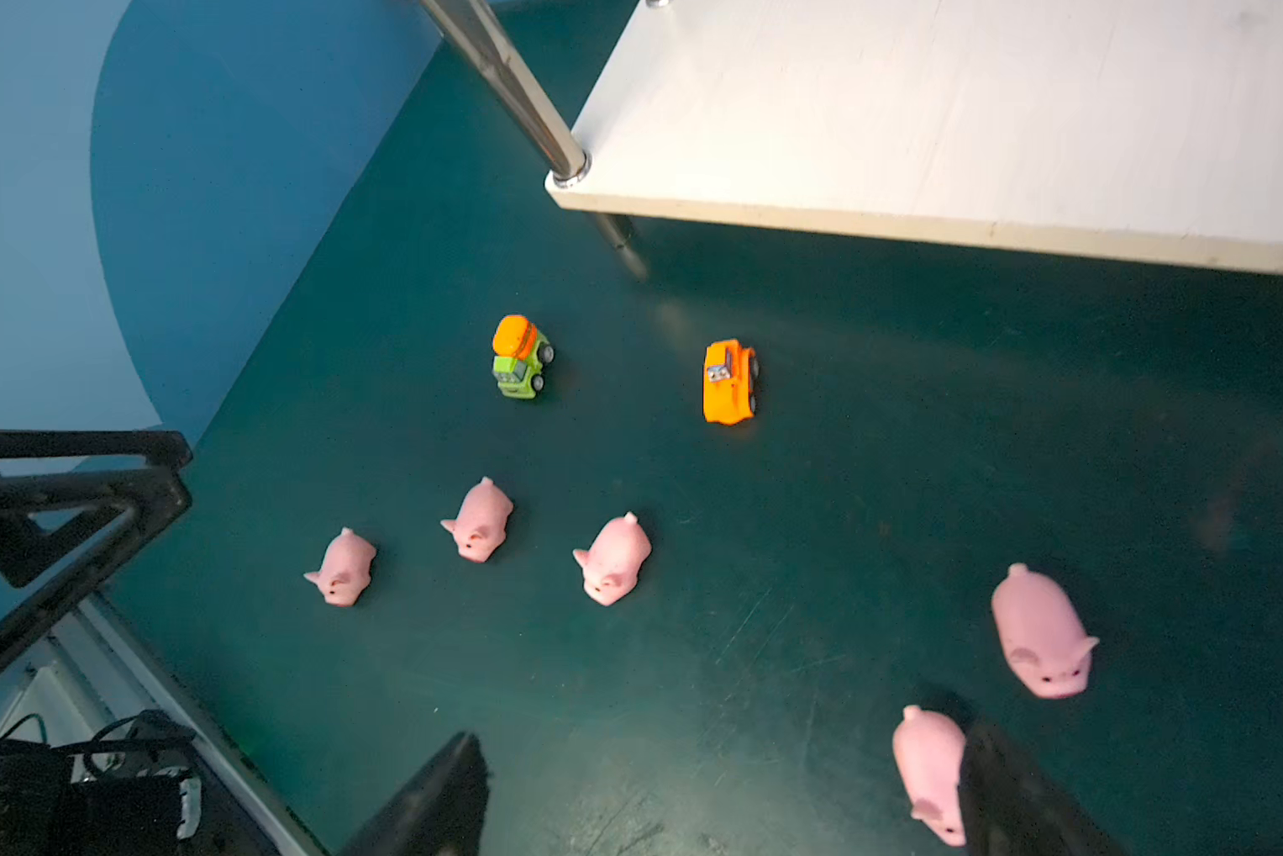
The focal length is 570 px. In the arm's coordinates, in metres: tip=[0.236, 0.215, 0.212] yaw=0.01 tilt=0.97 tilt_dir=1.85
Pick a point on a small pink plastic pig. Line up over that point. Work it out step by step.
Small pink plastic pig: pixel (1048, 646)
Where the gripper would land: (861, 740)
Error right in the image ≈ 0.081 m
Error up in the image ≈ 0.032 m
Image right, in the arm's axes = (cos(yaw), sin(yaw)) = (cos(0.01), sin(0.01)) = (1.000, 0.010)
Image up, in the arm's axes = (-sin(yaw), cos(yaw)) = (-0.010, 1.000)
Move = error right * image right + error up * image up = 0.081 * (1.000, 0.010) + 0.032 * (-0.010, 1.000) = (0.081, 0.033) m
New position = tip + move = (0.236, 0.215) + (0.081, 0.033) = (0.317, 0.248) m
Distance to move = sqrt(0.081^2 + 0.033^2) = 0.087 m
Lined up already (within 0.02 m)? 0.087 >= 0.02, so no
